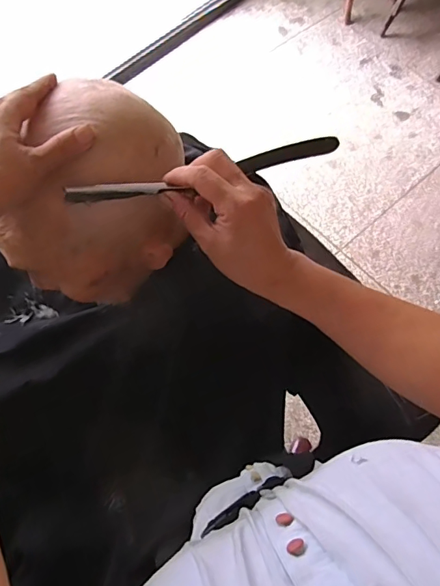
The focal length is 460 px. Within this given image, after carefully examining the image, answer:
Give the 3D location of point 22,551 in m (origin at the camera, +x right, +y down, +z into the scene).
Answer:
(-0.310, 0.406, 0.720)

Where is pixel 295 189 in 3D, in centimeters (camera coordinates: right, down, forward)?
(28.4, -38.7, 172.4)

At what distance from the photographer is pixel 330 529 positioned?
0.833ft

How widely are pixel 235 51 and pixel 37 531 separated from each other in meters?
2.04

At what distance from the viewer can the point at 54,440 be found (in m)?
0.70

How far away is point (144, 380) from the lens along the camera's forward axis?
0.60 metres

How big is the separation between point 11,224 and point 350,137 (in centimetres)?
173.8

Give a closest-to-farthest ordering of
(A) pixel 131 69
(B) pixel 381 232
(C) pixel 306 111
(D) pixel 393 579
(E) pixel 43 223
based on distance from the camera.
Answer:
(D) pixel 393 579, (E) pixel 43 223, (B) pixel 381 232, (C) pixel 306 111, (A) pixel 131 69

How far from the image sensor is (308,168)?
176.0cm

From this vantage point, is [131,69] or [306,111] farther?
[131,69]

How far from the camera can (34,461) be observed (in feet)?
2.33

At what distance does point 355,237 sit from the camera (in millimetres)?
1638

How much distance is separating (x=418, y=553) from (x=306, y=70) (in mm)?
2139

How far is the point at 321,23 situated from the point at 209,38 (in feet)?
1.69

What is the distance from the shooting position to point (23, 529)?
0.72 m

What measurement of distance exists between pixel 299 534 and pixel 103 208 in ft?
0.89

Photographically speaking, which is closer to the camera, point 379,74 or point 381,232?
point 381,232

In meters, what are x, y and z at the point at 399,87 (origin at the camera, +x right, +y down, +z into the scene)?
(0.761, -0.871, 1.953)

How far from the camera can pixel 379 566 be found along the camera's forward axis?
0.22 metres

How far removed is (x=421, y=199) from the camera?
5.597ft

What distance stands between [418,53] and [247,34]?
772mm

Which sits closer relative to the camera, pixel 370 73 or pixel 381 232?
pixel 381 232

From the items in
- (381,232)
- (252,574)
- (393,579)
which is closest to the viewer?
(393,579)
